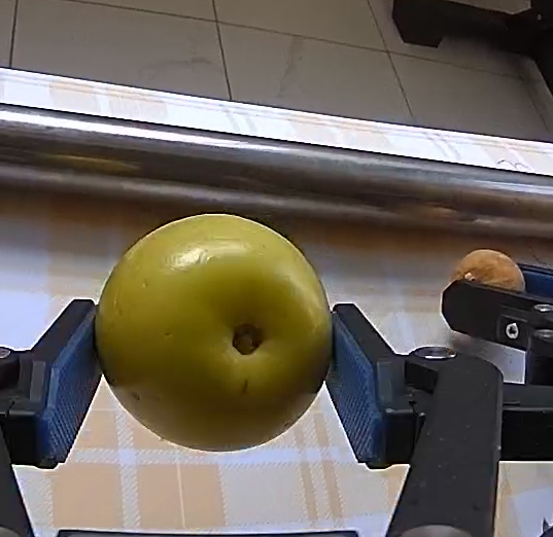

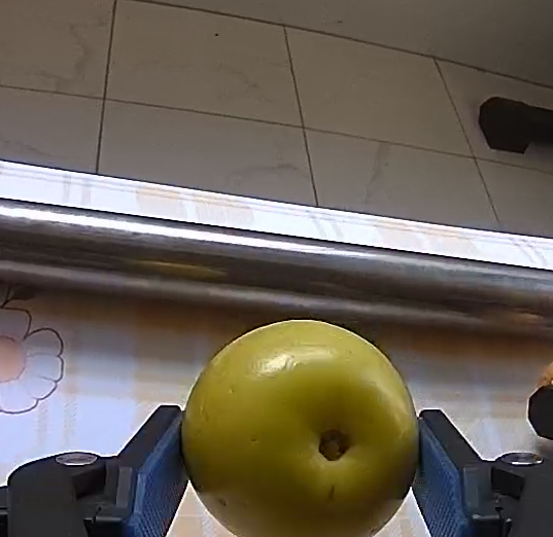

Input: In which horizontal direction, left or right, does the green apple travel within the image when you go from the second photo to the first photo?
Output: left
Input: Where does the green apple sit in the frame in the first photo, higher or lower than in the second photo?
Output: higher
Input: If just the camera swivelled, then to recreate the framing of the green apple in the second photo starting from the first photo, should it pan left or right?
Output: left
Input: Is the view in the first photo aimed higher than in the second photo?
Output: no
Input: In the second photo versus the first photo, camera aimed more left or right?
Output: left
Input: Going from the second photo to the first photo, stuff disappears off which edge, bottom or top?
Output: top
